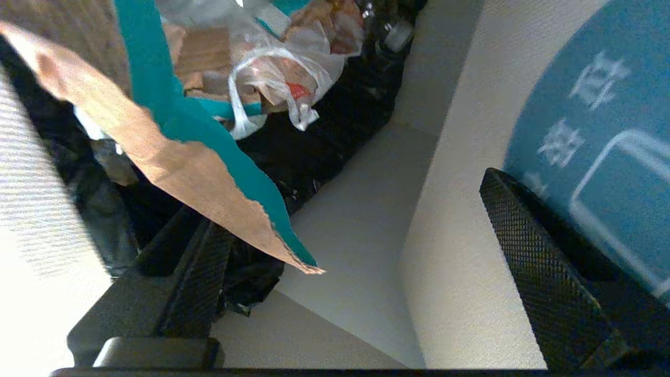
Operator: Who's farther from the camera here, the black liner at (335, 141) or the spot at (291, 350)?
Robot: The black liner at (335, 141).
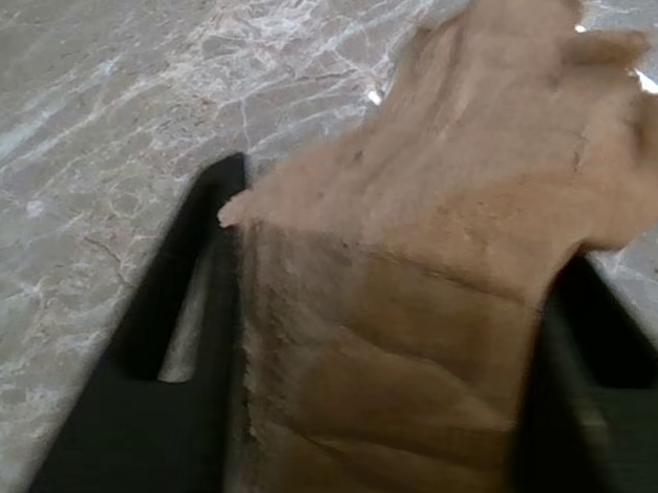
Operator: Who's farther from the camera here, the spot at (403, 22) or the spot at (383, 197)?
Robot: The spot at (403, 22).
